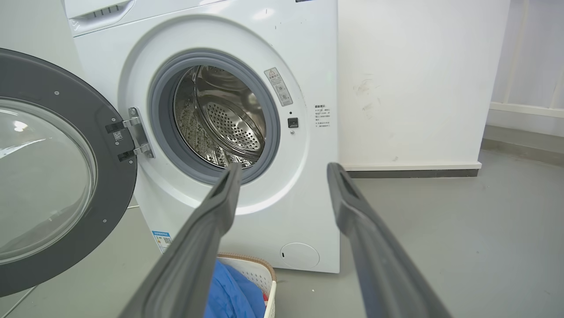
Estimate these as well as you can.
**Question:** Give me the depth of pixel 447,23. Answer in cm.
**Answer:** 79.5

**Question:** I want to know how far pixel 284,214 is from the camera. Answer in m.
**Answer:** 0.573

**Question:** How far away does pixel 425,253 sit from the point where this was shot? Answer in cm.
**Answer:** 68.8

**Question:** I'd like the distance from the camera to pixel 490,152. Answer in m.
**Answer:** 1.198

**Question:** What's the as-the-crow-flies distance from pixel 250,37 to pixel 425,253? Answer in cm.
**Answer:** 80.3

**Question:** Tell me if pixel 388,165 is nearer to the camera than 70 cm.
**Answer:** No

